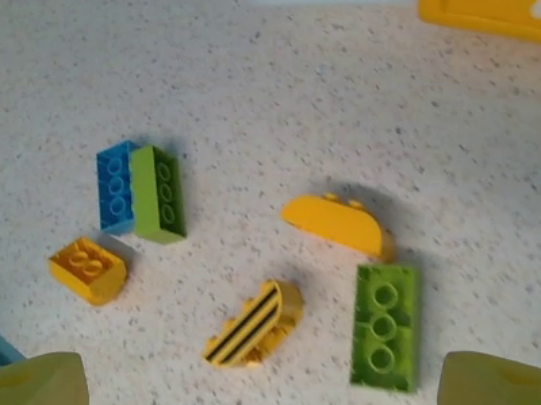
Q1. In the photo, do the fingertips sit to the right or to the left of the green brick at pixel (386, 326)?
A1. Left

Q2. gripper close to the loose legos at pixel (332, 224): should it move right or left to line up?
A2. Right

